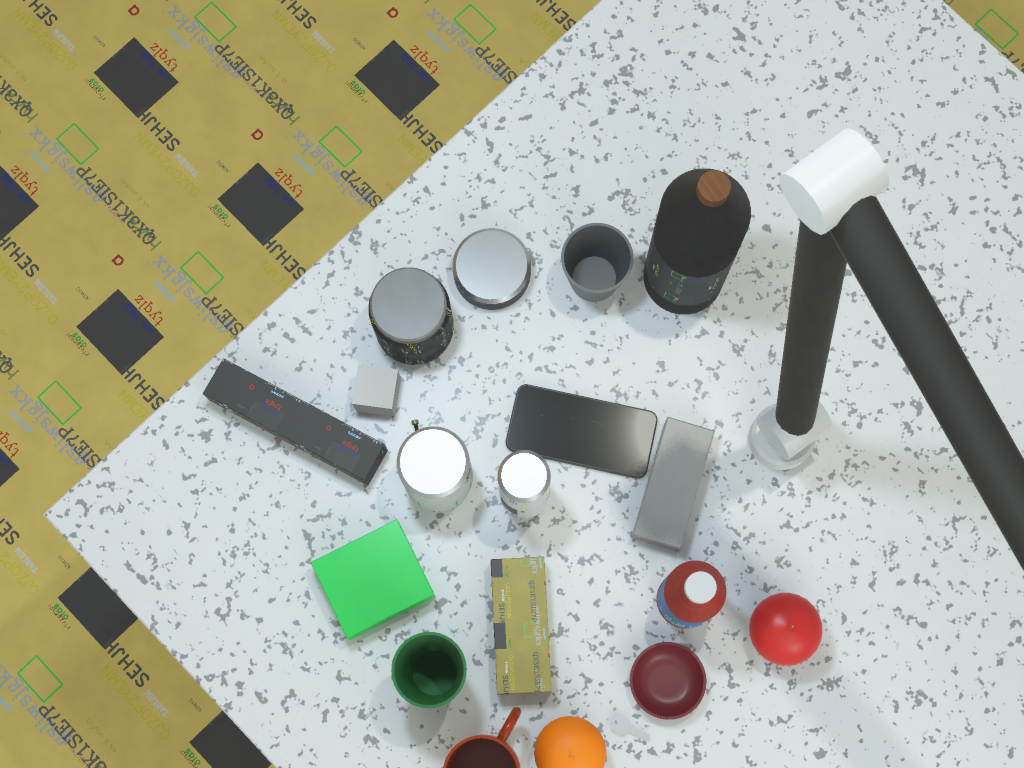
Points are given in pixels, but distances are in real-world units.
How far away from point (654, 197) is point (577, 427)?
27.5cm

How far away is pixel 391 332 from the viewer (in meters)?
1.702

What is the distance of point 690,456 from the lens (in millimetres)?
1750

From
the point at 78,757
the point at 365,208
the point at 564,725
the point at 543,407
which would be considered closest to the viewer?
the point at 564,725

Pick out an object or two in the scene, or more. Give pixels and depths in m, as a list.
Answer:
- mug (486, 749): 1.716 m
- box (373, 579): 1.722 m

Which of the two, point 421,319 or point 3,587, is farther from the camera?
point 3,587

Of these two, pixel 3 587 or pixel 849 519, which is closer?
pixel 849 519

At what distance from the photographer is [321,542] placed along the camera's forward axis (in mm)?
1765

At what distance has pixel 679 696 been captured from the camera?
172.5 centimetres

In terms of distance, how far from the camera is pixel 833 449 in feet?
5.840

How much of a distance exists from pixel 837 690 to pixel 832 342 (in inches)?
14.67

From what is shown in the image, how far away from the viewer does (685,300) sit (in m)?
1.751

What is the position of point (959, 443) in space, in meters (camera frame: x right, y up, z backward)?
(0.323, -0.043, -1.196)

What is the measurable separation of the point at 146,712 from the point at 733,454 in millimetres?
1081

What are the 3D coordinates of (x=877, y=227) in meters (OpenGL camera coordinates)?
(0.255, 0.109, -1.156)

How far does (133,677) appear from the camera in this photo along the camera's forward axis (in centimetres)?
243.1

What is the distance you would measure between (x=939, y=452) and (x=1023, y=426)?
96 mm

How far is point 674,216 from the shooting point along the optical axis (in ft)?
5.155
